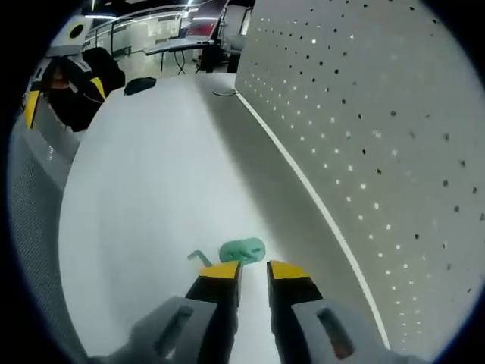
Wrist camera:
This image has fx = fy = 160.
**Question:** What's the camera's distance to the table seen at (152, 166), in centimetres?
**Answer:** I'd say 18.3 cm.

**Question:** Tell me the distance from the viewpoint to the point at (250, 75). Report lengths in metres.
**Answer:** I'd estimate 0.275 m.

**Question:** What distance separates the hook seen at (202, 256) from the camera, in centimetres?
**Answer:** Maybe 13.9 cm.

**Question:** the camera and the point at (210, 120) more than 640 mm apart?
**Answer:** no

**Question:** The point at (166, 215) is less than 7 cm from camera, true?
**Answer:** no

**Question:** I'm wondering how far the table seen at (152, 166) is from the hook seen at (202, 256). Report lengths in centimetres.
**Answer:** Around 13.6 cm, point to point.

